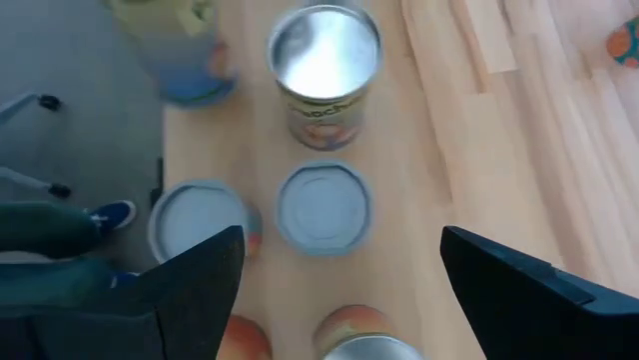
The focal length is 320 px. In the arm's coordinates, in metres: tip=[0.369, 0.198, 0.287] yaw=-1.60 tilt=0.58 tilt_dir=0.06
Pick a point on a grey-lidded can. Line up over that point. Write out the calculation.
Grey-lidded can: at (322, 208)
Spot straight below the gripper: (341, 244)
Error right in the picture ≈ -0.012 m
Error up in the picture ≈ 0.024 m
Picture right, in the arm's axes = (cos(yaw), sin(yaw)) = (cos(-1.60), sin(-1.60)) = (-0.029, -1.000)
Picture up, in the arm's axes = (-sin(yaw), cos(yaw)) = (1.000, -0.029)
Move = error right * picture right + error up * picture up = -0.012 * (-0.029, -1.000) + 0.024 * (1.000, -0.029) = (0.024, 0.011) m
Target = tip + move = (0.369, 0.198) + (0.024, 0.011) = (0.393, 0.209) m
Distance to move = sqrt(0.024^2 + 0.011^2) = 0.026 m
Lined up already (within 0.02 m)? 0.026 >= 0.02, so no
